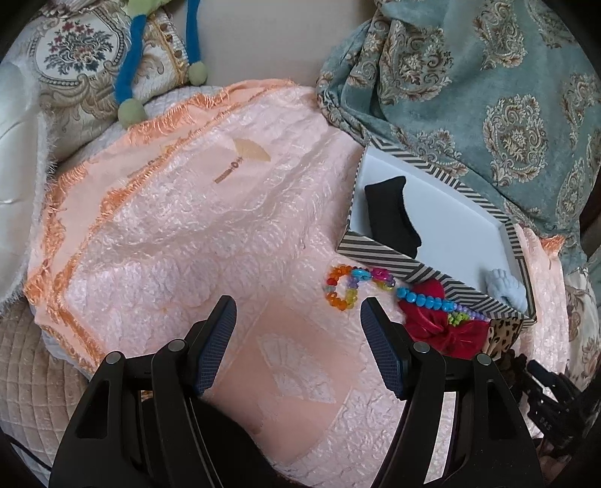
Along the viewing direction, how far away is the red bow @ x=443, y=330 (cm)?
about 17.9 centimetres

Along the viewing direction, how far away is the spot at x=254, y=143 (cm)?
about 31.7 centimetres

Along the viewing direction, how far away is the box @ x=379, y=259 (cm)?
about 20.8 centimetres

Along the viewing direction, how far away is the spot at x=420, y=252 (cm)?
about 24.9 centimetres

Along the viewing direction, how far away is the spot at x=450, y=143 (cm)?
about 37.8 centimetres

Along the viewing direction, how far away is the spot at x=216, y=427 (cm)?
about 12.1 centimetres

